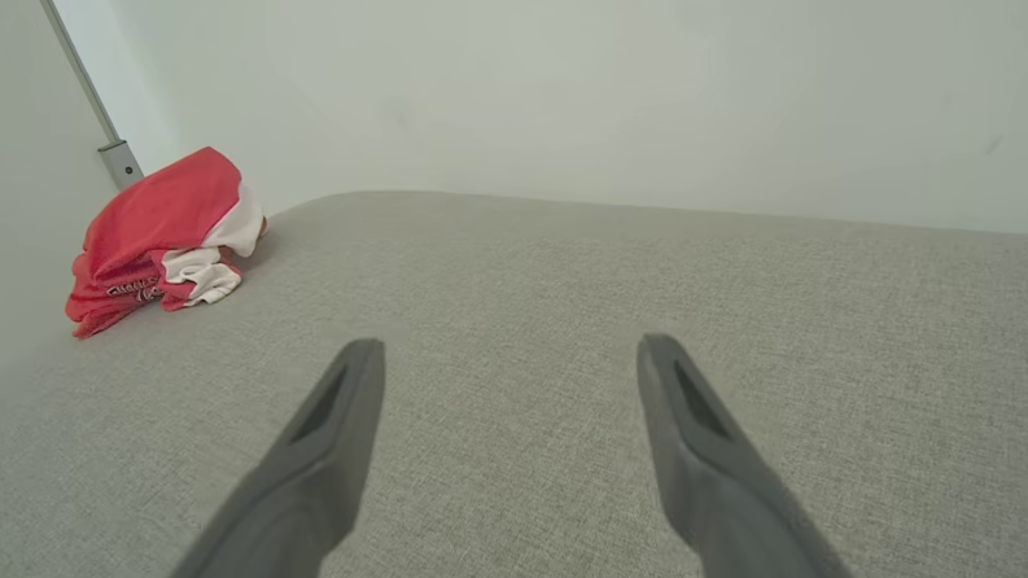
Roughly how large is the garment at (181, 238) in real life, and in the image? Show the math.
Actual size ≈ 15.1 cm
Edges: (69, 297), (257, 200)
Size in the image = √((257 − 69)² + (297 − 200)²) = 212 px
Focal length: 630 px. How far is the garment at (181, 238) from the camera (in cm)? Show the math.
Distance = focal length × actual size / size in the image = 630 × 15.1 / 212 = 44.9 cm
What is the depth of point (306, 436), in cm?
8.7
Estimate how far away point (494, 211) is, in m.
0.49
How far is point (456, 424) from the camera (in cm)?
26.8
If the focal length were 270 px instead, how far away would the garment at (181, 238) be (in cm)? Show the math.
Distance = focal length × actual size / size in the image = 270 × 15.1 / 212 = 19.2 cm
